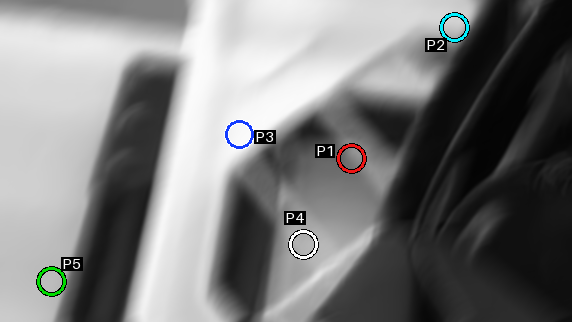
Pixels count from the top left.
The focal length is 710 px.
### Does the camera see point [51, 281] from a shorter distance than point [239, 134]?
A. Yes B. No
B

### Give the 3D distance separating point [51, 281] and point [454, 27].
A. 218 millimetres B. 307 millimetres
A

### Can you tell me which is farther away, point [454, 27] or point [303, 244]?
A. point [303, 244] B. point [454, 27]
A

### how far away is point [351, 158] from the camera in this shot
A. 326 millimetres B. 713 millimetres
A

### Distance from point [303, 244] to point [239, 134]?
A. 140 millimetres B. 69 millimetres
A

